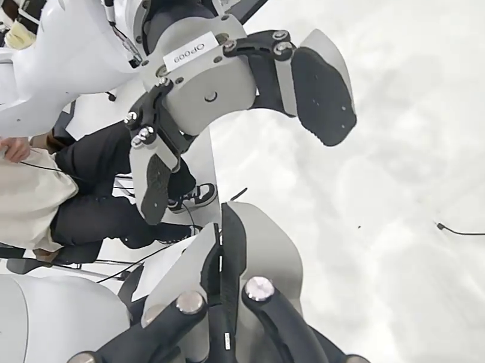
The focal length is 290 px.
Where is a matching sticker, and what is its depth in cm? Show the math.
Pixel: (188, 52)
Opposite edges: (165, 65), (215, 37)
Apparent size = √((215 - 165)² + (65 - 37)²) = 57 px
Physical size ≈ 3.5 cm
Distance from the camera = focal length × physical size / apparent size = 290 × 3.5 / 57 = 17.8 cm
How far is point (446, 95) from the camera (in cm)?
22.5
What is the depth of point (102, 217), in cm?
86.8
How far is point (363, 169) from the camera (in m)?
0.260
